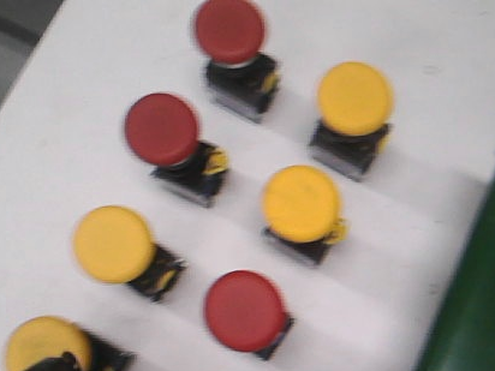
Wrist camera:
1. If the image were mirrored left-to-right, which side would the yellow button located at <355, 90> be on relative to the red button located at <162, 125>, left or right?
Left
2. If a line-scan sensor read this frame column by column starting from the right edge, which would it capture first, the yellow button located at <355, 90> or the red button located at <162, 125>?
The yellow button
